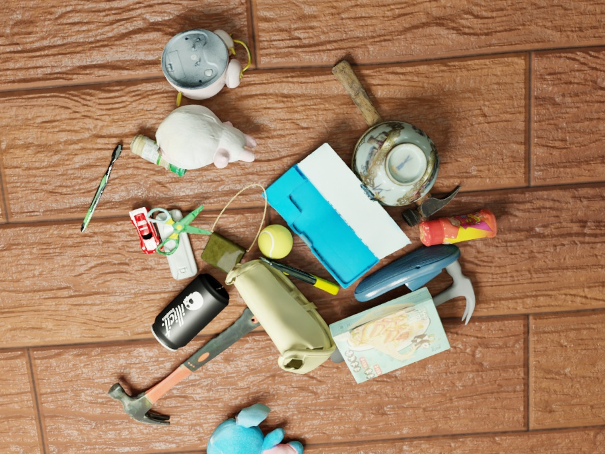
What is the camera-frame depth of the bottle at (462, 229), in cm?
113.0
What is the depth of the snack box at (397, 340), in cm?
113.9
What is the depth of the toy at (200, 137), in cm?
108.1
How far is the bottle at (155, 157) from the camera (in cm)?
112.3
